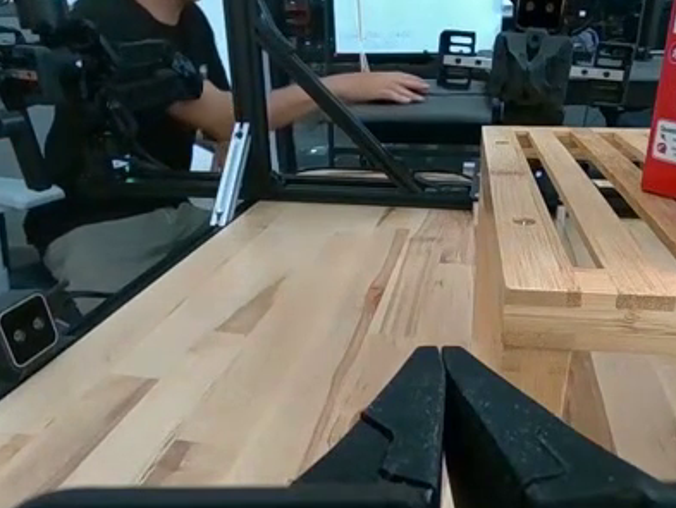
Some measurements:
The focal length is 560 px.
### Depth of the table @ (227,324) from the viewer?
48.4 cm

### Is the point at (626,49) more than 90 cm from where the picture was taken?
No

### Identify whichever of the point at (315,0) and the point at (272,429) lies farther from the camera.
The point at (315,0)

### So how far away from us is the point at (241,52) in this picture?
74.8 cm

